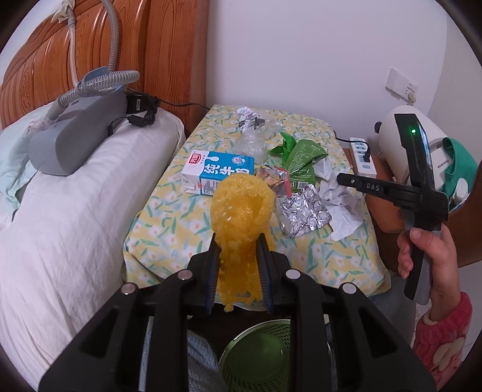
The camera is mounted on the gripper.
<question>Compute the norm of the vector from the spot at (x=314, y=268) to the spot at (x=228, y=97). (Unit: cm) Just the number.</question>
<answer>57.5</answer>
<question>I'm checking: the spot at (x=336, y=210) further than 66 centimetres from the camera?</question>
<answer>nope</answer>
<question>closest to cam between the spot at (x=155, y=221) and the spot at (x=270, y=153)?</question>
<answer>spot at (x=155, y=221)</answer>
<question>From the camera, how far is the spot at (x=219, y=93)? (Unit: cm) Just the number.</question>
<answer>56.2</answer>
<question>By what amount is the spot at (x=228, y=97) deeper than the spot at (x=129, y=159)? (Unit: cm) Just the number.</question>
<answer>28.9</answer>
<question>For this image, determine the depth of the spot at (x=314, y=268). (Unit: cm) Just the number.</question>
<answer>22.0</answer>
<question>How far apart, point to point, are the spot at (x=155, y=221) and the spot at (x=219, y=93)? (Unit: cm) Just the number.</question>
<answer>50.2</answer>
